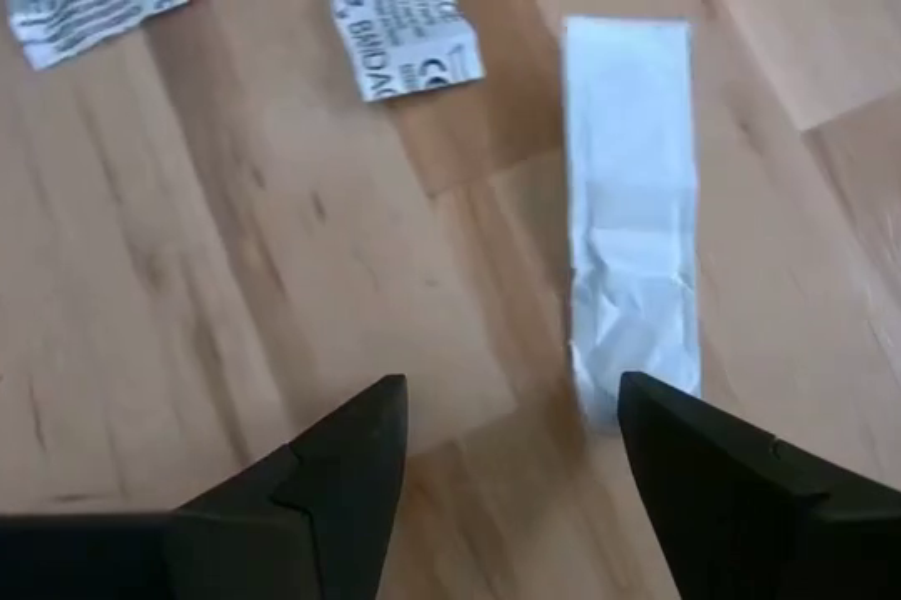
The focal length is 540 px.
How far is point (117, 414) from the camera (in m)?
0.107
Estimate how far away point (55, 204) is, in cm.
11.4
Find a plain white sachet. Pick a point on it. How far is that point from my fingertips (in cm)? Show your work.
Where the fingertips would meet: pixel (523, 391), depth ≈ 10.9 cm
Plain white sachet: pixel (633, 174), depth ≈ 12.1 cm
Forward = object depth - fingertip depth = 12.1 - 10.9 = 1.2 cm
Right of the fingertips ≈ 2.6 cm
Down from the fingertips ≈ -4.7 cm
Total distance = sqrt(forward^2 + right^2 + down^2) = sqrt(1.2^2 + 2.6^2 + (-4.7)^2) = 5.5 cm
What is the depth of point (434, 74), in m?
0.123
